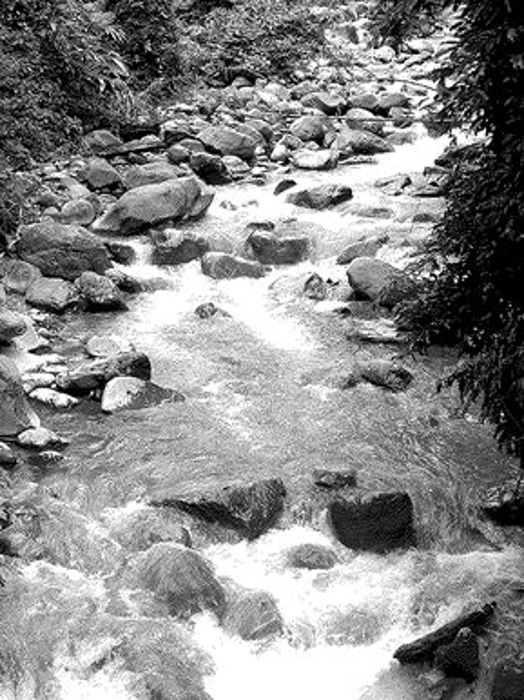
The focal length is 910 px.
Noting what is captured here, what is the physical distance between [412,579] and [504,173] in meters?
2.84

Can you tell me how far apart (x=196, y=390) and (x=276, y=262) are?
10.3ft

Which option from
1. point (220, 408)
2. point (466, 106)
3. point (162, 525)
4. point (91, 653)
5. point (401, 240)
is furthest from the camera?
point (401, 240)

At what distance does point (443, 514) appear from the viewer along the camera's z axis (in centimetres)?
670

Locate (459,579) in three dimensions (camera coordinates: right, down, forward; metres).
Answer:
(1.27, 1.48, 6.13)

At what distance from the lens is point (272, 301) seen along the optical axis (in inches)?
402

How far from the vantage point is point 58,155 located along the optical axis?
12.9 m

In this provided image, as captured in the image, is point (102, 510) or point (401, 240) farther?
point (401, 240)

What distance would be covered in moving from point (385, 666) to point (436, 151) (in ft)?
36.8

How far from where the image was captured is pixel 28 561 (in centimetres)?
604

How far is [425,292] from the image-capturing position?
5.42 metres

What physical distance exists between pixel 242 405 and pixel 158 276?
2991 millimetres

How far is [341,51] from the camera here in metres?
20.8

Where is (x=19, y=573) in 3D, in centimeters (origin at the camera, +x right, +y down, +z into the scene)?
(-157, 145, 590)

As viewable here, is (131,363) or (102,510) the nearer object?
(102,510)

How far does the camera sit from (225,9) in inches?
779

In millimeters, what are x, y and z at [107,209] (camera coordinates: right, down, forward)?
(-2029, -1849, 11740)

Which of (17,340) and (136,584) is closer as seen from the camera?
(136,584)

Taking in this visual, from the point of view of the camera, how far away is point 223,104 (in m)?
16.5

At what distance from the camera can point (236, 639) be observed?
560 cm

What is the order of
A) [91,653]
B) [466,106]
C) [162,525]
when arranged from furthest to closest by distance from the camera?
1. [162,525]
2. [91,653]
3. [466,106]

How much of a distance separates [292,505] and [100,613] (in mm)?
1671

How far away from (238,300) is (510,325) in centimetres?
570
